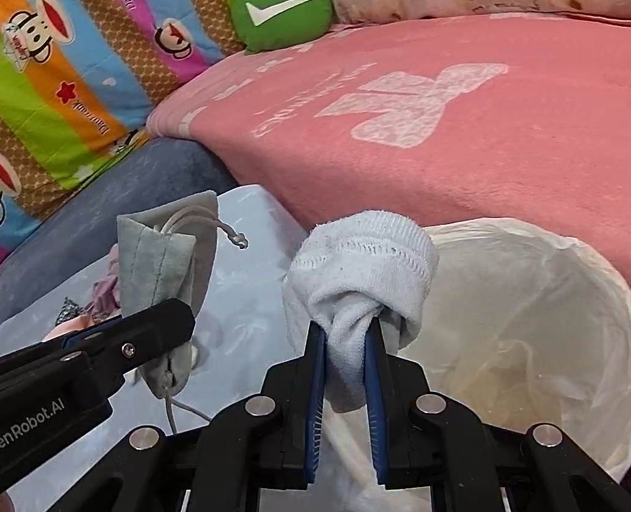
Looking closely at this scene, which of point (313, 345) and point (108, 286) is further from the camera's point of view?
point (108, 286)

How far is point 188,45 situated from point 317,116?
0.82 m

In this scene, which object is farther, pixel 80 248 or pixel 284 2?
pixel 284 2

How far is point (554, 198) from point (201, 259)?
0.27m

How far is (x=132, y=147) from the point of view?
3.543 ft

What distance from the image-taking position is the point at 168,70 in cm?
104.5

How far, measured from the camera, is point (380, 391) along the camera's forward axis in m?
0.09

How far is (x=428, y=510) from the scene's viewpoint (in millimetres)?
167

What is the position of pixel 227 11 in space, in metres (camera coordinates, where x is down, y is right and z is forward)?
(-0.850, -0.325, 1.093)

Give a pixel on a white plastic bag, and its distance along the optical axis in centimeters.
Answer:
(543, 321), 31.2 centimeters

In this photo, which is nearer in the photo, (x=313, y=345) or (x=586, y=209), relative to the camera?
(x=313, y=345)

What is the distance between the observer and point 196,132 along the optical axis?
806 mm

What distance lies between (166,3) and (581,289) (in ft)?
4.19

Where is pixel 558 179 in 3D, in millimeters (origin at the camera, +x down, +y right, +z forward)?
(-66, 213, 276)

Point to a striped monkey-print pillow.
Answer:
(27, 36)

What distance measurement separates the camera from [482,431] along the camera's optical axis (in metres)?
0.07

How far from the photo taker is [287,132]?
53.7cm

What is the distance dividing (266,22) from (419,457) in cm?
131.2

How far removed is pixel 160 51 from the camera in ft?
3.26

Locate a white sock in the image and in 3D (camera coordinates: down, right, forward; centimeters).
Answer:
[361,266], at (0.3, 1.4, 11.6)
